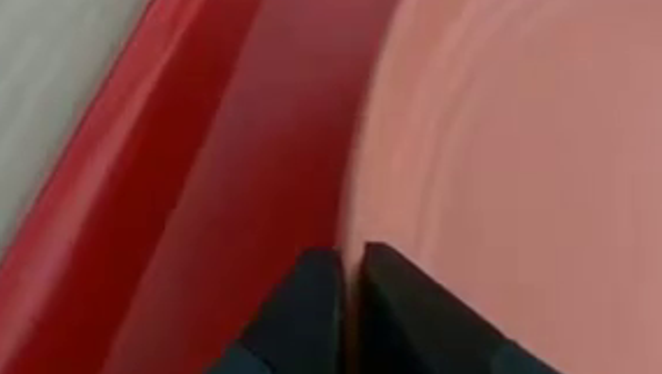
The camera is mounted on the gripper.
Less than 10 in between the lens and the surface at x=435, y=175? yes
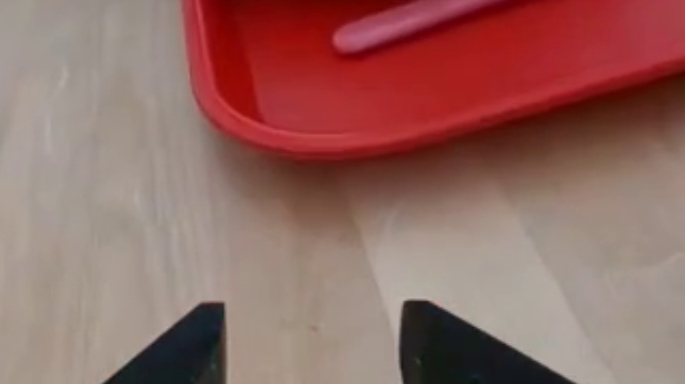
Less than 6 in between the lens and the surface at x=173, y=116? no
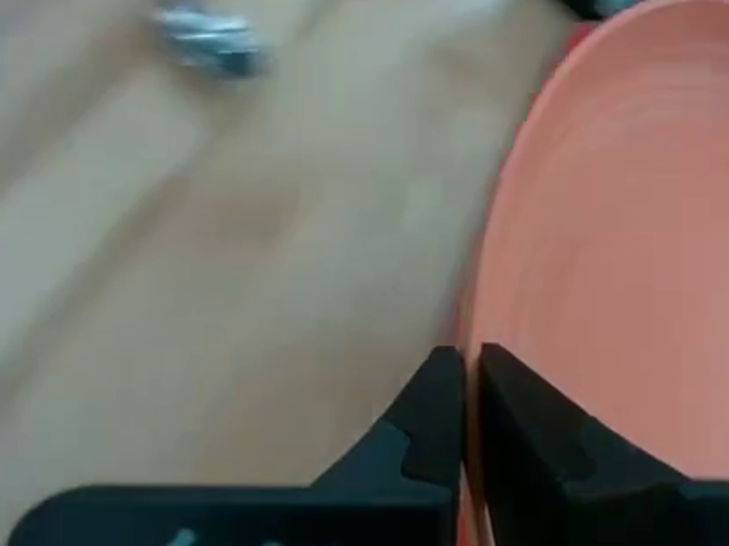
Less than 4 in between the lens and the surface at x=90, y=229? no
